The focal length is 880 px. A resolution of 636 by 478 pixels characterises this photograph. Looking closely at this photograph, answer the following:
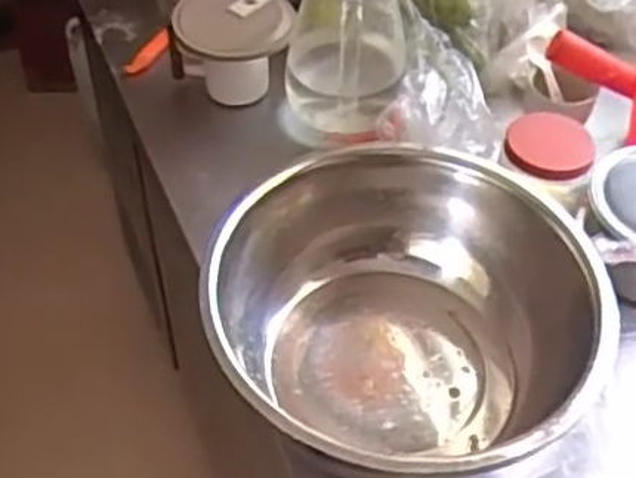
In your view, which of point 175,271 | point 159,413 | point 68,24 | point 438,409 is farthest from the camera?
point 68,24

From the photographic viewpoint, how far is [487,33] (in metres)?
1.076

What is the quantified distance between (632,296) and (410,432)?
0.254 metres

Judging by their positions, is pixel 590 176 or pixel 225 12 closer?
pixel 590 176

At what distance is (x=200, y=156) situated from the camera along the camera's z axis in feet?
3.346

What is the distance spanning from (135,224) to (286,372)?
786mm

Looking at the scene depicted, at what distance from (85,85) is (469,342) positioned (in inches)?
63.02

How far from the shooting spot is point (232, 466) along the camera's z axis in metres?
1.547

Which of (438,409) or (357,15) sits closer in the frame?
(438,409)

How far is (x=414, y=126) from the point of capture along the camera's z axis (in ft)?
3.259

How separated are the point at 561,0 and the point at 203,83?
456 mm

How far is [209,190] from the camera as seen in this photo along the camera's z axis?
96.8 cm

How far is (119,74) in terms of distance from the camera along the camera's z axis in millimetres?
1139

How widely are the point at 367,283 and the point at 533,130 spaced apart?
222 mm

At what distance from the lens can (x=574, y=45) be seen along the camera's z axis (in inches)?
37.99

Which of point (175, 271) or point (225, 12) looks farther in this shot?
point (175, 271)

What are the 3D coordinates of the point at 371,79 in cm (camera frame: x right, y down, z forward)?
(6.3, -18.8, 103.3)

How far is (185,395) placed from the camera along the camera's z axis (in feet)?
5.168

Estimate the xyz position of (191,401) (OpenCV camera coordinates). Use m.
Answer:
(-0.225, 0.287, 1.571)

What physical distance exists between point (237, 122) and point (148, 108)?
5.04 inches

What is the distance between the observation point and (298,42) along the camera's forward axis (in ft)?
3.381

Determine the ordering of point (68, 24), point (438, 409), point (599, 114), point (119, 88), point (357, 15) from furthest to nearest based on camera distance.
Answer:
1. point (68, 24)
2. point (119, 88)
3. point (599, 114)
4. point (357, 15)
5. point (438, 409)

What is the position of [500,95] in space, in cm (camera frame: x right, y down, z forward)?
(22.3, -17.6, 108.5)
